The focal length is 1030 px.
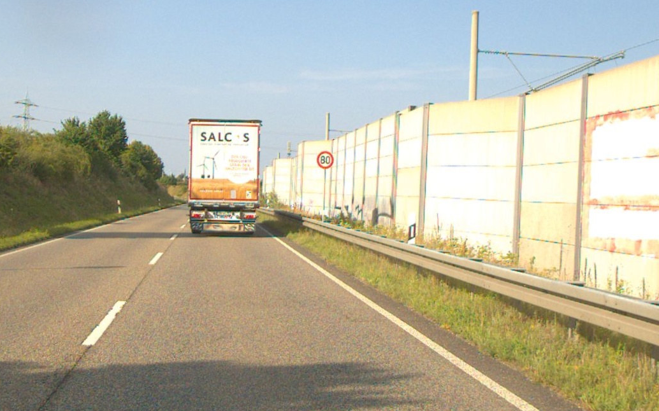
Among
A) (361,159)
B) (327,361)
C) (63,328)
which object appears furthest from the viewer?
(361,159)

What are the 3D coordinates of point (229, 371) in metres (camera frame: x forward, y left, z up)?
(9.02, 0.88, -1.39)

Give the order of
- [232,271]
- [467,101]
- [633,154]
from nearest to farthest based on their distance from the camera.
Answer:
[232,271] < [633,154] < [467,101]

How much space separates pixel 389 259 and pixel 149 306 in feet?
28.4

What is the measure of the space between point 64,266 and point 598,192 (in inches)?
499

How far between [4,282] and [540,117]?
57.0 ft

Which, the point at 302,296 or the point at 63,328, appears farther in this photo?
the point at 302,296

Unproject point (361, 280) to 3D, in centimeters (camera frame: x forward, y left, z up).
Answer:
(1888, -57, -131)

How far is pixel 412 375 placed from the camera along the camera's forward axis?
8.97m

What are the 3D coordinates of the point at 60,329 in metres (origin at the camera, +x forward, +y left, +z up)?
(11.28, 2.99, -1.33)

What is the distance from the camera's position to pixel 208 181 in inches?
1406

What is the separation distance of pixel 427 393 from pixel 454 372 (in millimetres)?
793

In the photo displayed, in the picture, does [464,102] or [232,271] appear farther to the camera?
[464,102]

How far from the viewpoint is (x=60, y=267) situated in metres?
20.5

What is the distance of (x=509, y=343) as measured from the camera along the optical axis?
1010 cm

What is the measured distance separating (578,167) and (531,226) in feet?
12.7

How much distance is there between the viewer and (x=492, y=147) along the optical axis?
32.4 metres

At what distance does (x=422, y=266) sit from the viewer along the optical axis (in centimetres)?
1886

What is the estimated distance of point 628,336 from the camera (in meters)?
9.99

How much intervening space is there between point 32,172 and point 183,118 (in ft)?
102

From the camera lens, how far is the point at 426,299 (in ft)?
47.0

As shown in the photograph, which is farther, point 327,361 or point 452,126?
point 452,126

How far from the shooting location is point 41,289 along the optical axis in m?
15.9
